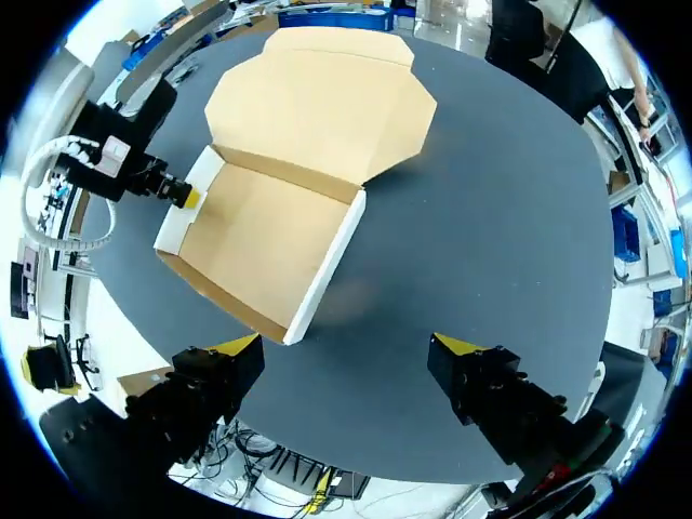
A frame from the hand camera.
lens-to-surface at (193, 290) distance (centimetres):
22.0
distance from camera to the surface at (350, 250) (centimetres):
21.4
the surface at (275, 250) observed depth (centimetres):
21.9
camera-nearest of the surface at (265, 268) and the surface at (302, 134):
surface at (302, 134)
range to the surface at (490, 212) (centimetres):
20.9
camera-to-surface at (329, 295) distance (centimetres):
20.8
